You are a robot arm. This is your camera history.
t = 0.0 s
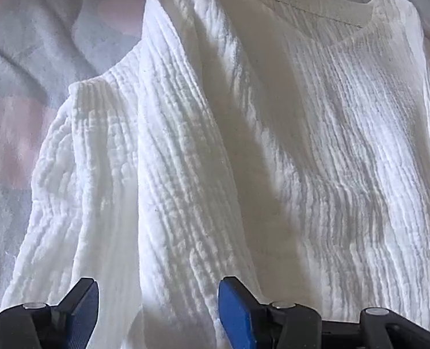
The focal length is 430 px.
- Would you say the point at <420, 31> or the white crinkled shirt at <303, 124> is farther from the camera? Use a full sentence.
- Measured from the camera, the farther of the point at <420, 31> and the white crinkled shirt at <303, 124> is the point at <420, 31>.
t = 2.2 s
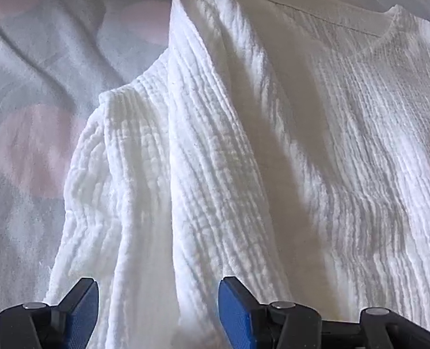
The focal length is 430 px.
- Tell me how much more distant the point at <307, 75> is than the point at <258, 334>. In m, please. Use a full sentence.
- How much farther the point at <307, 75> is than the point at <258, 334> from the camera: 0.250 metres.
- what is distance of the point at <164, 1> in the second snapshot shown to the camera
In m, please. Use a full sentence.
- As far as I can tell, the point at <164, 1> in the second snapshot shown is 0.388 metres from the camera.
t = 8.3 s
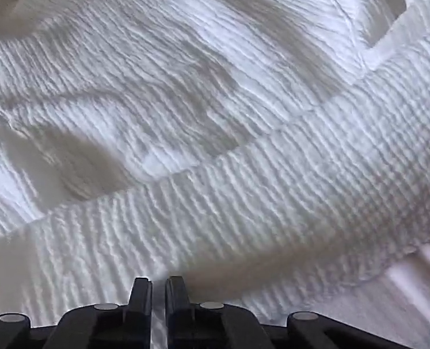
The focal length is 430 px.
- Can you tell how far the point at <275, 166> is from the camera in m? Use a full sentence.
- The image puts the point at <275, 166> at a depth of 0.173 metres.
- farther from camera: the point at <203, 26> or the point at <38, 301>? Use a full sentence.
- Seen from the camera, of the point at <203, 26> and the point at <38, 301> the further one is the point at <203, 26>.
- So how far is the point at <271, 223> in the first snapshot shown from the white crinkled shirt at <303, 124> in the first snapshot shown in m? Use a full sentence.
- The straight-line distance between the point at <271, 223> in the first snapshot shown and the white crinkled shirt at <303, 124> in the first snapshot shown is 0.098 metres.
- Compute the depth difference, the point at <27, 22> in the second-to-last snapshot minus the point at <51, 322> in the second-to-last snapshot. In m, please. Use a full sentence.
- Along the optical axis, the point at <27, 22> in the second-to-last snapshot is offset behind the point at <51, 322> in the second-to-last snapshot by 0.226 metres.
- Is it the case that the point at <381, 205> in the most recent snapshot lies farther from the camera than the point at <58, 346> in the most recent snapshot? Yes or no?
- yes
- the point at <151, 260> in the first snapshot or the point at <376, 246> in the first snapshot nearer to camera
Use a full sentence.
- Between the point at <376, 246> in the first snapshot and the point at <151, 260> in the first snapshot, the nearer to the camera turns out to be the point at <151, 260> in the first snapshot.
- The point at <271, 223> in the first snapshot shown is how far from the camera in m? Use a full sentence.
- The estimated depth of the point at <271, 223> in the first snapshot shown from the camera is 0.242 metres.
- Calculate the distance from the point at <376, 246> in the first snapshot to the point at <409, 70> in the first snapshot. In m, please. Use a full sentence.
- The real-world distance between the point at <376, 246> in the first snapshot and the point at <409, 70> in the first snapshot is approximately 0.250 metres.
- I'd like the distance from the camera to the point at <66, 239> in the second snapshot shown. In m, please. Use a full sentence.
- The point at <66, 239> in the second snapshot shown appears at a camera distance of 0.209 metres.
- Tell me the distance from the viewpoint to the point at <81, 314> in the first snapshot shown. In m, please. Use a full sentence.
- Along the camera's viewing axis, the point at <81, 314> in the first snapshot shown is 0.109 metres out.
